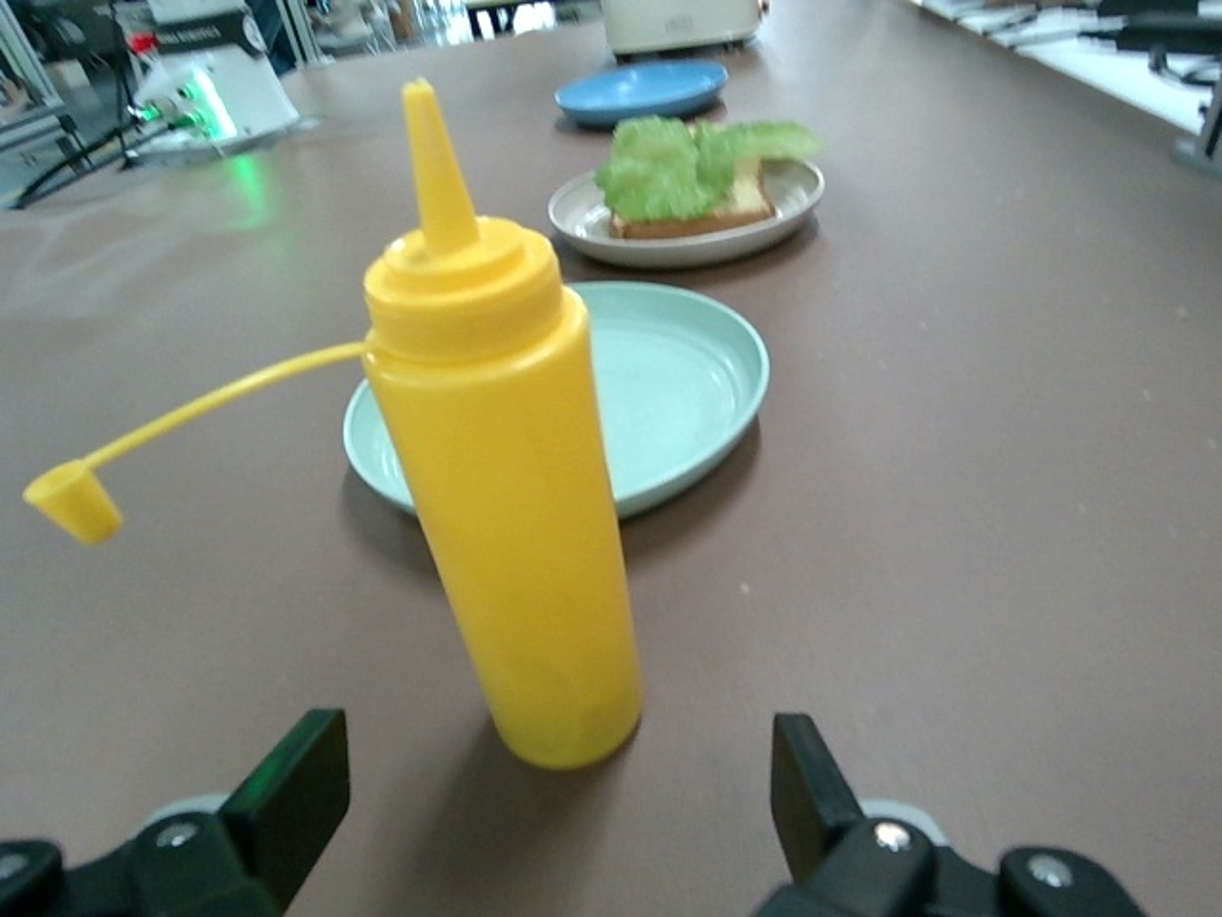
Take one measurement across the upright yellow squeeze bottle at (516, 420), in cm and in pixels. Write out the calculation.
Actual span ≈ 4.2 cm
Endpoints: (392, 439), (598, 409)
Apparent span = √((598 − 392)² + (439 − 409)²) = 208 px
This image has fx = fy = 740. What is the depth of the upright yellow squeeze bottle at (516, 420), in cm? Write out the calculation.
Depth = focal length × actual span ÷ apparent span = 740 × 4.2 ÷ 208 = 14.9 cm
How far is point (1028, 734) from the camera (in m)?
0.206
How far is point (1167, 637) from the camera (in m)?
0.225
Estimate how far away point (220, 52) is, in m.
0.946
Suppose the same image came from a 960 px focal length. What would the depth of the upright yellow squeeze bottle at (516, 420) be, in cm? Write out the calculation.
Depth = focal length × actual span ÷ apparent span = 960 × 4.2 ÷ 208 = 19.4 cm
